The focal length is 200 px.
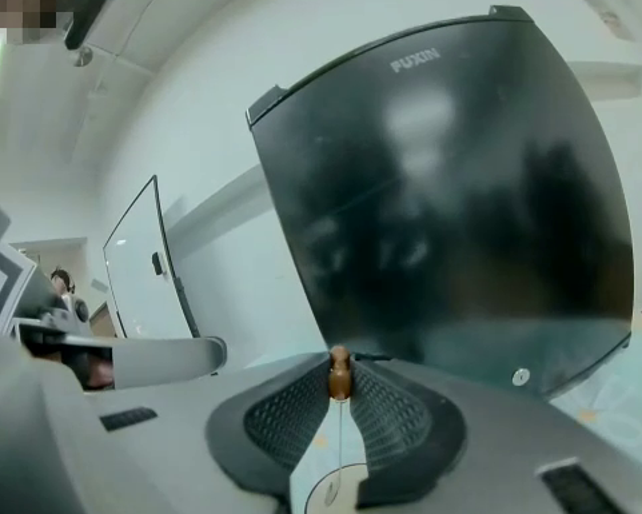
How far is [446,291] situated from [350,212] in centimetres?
11.7

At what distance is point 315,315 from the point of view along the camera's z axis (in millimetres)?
224

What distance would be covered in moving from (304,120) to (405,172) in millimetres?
120

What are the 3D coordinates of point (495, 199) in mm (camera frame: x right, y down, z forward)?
(151, -50, 135)

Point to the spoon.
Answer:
[339,382]

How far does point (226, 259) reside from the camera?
1140 millimetres

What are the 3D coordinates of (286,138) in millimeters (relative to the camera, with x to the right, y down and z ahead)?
(-40, -131, 205)

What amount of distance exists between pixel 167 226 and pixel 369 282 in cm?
138.8

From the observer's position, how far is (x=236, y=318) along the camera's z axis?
1.169m

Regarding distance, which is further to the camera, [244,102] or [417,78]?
[244,102]

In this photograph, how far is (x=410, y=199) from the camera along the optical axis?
0.165m

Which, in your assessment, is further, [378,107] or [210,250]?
[210,250]

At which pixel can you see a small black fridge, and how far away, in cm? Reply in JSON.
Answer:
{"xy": [446, 183], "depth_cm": 15.0}

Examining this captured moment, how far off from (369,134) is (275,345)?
1139 millimetres

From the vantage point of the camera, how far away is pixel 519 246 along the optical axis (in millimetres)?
131

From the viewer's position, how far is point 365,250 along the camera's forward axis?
0.189 meters

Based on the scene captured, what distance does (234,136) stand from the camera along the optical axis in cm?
85.4

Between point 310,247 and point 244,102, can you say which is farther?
point 244,102

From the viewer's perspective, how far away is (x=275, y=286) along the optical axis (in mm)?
1030
